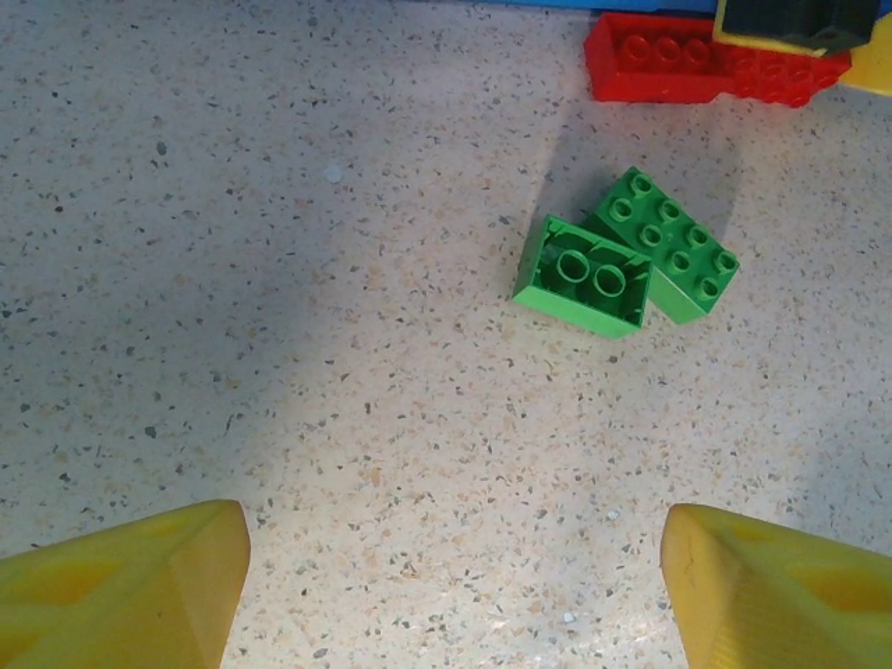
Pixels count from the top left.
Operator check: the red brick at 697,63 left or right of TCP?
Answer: Right.
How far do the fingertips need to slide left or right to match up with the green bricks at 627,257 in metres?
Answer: Right: 0.069 m.
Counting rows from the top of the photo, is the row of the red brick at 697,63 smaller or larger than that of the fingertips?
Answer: Smaller.
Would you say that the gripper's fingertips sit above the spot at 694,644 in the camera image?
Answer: Yes.
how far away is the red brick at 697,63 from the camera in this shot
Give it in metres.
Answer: Approx. 0.245 m.
